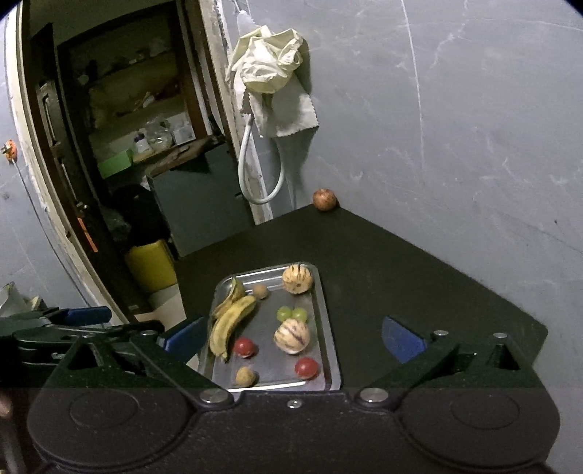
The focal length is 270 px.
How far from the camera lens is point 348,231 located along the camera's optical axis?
25.35 inches

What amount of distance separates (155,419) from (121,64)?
7.600ft

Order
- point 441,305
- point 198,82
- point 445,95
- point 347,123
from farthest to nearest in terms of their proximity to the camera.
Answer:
point 198,82 → point 347,123 → point 441,305 → point 445,95

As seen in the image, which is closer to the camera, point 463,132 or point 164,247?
point 463,132

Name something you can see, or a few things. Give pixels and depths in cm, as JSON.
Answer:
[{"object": "striped melon", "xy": [292, 337], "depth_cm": 36.3}, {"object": "black table", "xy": [401, 263], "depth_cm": 51.3}, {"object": "wall", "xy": [474, 128], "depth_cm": 31.7}, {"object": "bananas", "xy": [230, 325], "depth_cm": 41.8}, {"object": "metal tray", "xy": [330, 350], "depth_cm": 36.7}, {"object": "loose apple", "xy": [324, 199], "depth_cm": 72.3}]

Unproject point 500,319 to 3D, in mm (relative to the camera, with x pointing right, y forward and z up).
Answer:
(335, 343, -111)

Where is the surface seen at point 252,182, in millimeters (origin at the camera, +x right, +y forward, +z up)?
(-159, 980, 255)

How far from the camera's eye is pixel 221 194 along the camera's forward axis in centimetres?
132.0

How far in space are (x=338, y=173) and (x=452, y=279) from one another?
1.341 ft

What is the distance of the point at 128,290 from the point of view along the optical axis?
154.1cm

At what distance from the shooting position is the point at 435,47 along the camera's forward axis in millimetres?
293

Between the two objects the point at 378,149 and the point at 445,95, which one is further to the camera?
the point at 378,149

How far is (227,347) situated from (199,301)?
0.494 ft

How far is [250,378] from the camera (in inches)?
13.45

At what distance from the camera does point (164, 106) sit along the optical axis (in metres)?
1.715

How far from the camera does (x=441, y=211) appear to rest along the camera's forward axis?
17.84 inches

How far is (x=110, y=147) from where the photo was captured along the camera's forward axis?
1.631m

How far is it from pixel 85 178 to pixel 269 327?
4.851 feet
